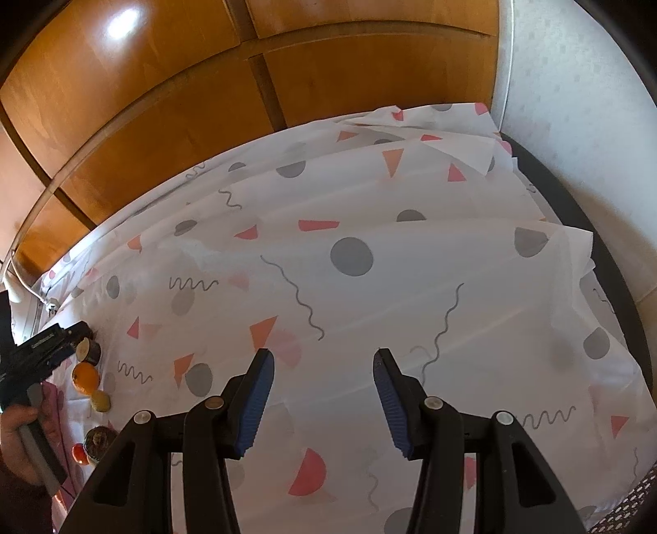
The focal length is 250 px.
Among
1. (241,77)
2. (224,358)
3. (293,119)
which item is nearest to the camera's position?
(224,358)

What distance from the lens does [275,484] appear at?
0.139 metres

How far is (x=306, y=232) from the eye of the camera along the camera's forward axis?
0.652 feet

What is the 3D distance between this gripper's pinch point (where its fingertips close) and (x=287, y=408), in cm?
7.0

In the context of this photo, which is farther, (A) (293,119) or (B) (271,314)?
(A) (293,119)

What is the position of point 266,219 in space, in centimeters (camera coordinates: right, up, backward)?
(-5.7, 6.7, -24.4)

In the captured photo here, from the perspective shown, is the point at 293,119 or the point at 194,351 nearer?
the point at 194,351

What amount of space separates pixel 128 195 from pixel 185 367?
31.5 centimetres

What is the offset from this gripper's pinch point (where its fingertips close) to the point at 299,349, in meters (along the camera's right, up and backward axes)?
(-0.019, -0.012, -0.058)

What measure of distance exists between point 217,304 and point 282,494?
0.173 metres

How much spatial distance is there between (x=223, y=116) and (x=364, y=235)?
26.9 cm

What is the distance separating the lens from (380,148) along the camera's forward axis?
23.6 cm

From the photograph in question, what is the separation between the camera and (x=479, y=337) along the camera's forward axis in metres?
0.161

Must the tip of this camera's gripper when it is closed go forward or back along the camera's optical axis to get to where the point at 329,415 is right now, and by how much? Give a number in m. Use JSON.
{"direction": "forward", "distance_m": 0.031}

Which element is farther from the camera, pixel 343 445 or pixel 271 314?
pixel 271 314

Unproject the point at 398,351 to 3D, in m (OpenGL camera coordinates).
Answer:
(0.054, -0.047, -0.170)

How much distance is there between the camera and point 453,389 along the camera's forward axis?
150 mm

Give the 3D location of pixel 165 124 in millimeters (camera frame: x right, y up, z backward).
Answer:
(-216, 220, -242)

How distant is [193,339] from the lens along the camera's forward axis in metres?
0.208

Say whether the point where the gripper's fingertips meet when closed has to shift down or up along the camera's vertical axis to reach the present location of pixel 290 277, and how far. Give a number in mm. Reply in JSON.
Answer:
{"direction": "up", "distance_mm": 43}

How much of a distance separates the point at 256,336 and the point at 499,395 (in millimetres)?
198

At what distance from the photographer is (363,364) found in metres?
0.172

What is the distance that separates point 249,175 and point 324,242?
0.174m

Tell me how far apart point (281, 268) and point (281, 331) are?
0.052 m

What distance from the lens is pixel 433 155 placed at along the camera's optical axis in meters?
0.230

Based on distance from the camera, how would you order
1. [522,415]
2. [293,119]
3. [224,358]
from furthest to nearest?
[293,119]
[224,358]
[522,415]

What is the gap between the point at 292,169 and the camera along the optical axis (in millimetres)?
236
